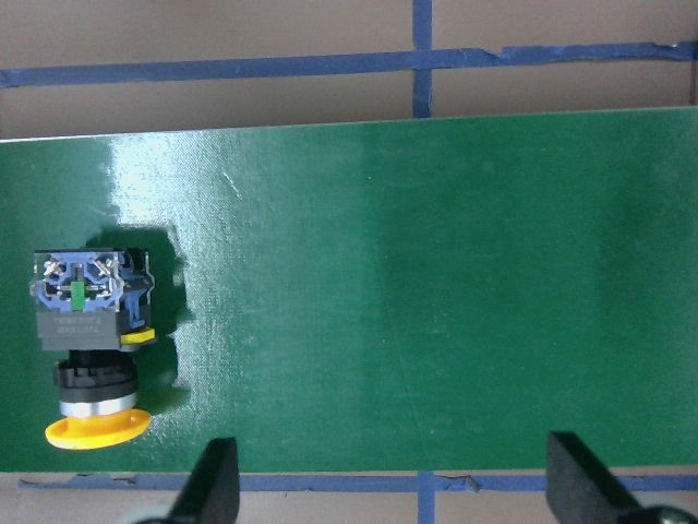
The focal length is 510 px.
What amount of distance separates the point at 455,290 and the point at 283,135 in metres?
0.096

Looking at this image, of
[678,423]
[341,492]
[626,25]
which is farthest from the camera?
[341,492]

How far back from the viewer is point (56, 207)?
8.50 inches

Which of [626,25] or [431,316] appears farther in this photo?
[626,25]

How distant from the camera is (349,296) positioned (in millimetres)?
214

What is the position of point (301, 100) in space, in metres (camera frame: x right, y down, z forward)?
(-0.027, -0.087, 0.274)

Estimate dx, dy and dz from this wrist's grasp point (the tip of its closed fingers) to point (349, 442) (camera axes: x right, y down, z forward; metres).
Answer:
(-0.012, 0.020, 0.059)

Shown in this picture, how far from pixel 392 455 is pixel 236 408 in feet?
0.232

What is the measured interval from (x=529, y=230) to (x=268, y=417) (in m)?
0.136

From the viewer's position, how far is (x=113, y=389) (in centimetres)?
21.0

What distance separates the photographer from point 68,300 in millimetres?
206

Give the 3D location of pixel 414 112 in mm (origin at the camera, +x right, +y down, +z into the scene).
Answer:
(34, -80, 272)

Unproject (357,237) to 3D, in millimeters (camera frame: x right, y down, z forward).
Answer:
(2, -10, 211)

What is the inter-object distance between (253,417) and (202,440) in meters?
0.025

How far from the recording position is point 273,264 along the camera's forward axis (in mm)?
215

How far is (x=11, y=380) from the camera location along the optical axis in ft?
0.737

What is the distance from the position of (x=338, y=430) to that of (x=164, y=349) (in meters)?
0.084

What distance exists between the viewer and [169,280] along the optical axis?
21.8 centimetres

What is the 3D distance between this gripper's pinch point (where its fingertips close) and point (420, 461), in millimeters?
67

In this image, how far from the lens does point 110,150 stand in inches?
8.38

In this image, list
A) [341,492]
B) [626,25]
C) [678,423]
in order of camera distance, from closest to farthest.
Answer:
[678,423], [626,25], [341,492]

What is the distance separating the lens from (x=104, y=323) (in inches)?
8.10

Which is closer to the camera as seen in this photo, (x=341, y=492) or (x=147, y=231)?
(x=147, y=231)

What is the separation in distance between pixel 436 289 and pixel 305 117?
4.95 inches

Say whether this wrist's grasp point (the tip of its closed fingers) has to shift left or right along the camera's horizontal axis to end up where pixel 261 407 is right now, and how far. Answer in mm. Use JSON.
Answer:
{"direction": "left", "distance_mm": 51}

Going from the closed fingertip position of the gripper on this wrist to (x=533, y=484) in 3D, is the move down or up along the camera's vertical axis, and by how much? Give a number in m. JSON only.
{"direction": "down", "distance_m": 0.072}

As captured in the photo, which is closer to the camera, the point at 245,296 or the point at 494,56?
the point at 245,296
